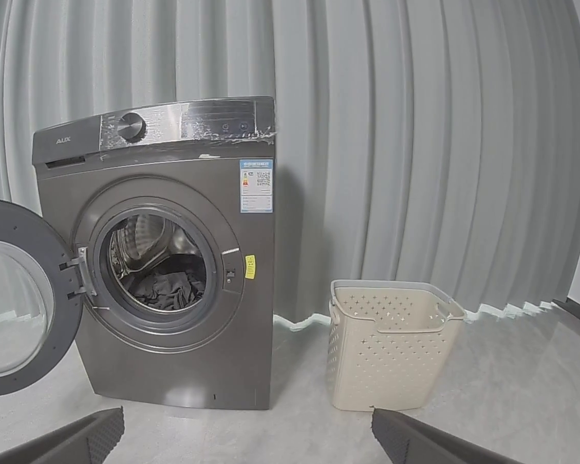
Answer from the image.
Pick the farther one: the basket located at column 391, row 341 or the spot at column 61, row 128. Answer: The basket located at column 391, row 341, by depth.
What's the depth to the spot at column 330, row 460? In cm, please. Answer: The spot at column 330, row 460 sits about 55 cm away.
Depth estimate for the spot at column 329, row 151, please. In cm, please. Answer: Depth: 114 cm.
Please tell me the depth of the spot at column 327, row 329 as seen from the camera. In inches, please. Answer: Somewhere near 48 in.
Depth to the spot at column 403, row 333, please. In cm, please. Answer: 67 cm or so.
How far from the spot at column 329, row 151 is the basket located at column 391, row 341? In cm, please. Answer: Somewhere around 79 cm.
